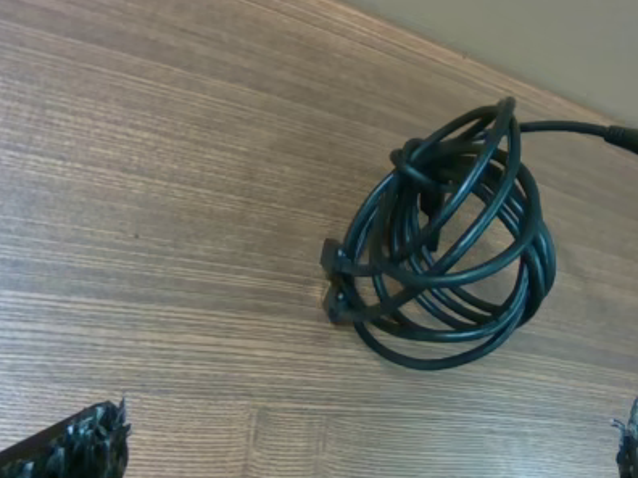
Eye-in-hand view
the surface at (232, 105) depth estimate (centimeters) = 32.1
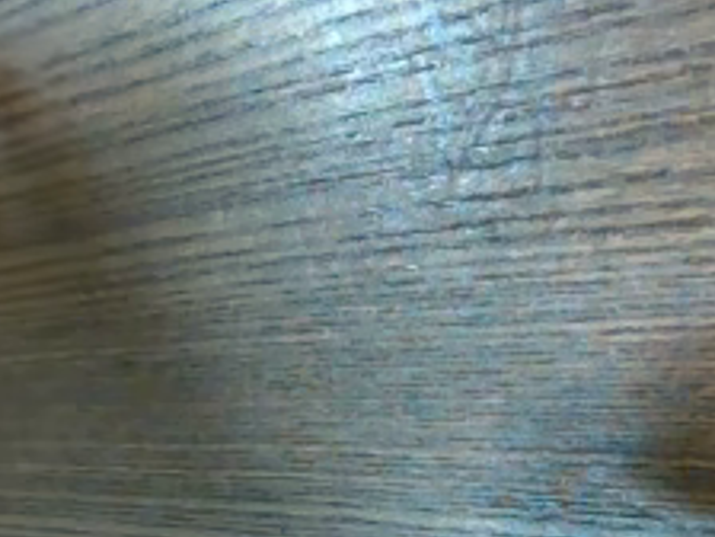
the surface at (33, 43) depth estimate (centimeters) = 14.1
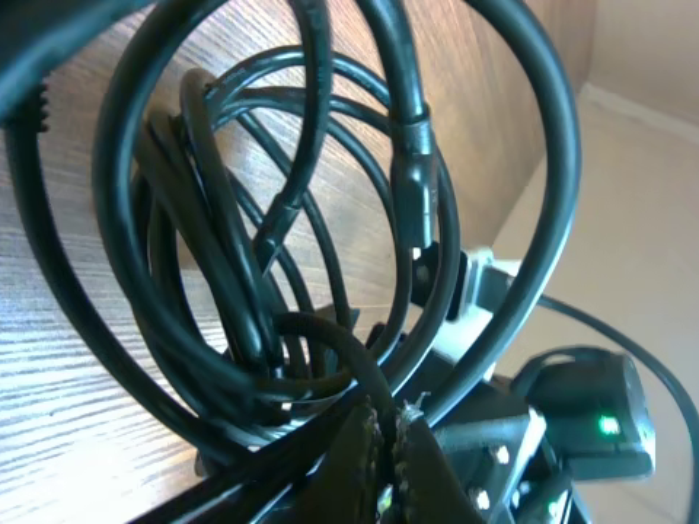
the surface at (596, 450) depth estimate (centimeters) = 25.2
